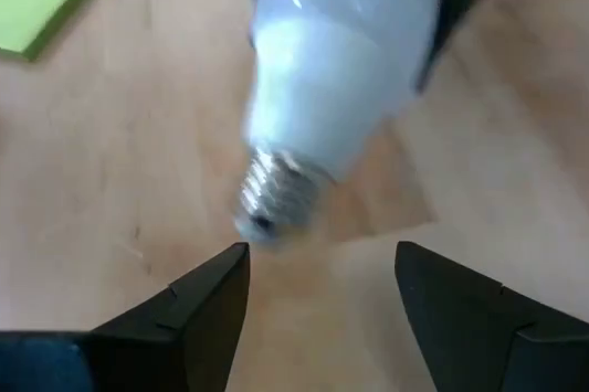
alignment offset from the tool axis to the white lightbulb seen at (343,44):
0.1 cm right and 6.0 cm up.
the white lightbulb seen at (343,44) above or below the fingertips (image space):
Above.
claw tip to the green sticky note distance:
19.1 cm.
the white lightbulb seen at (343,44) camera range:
8.1 cm.
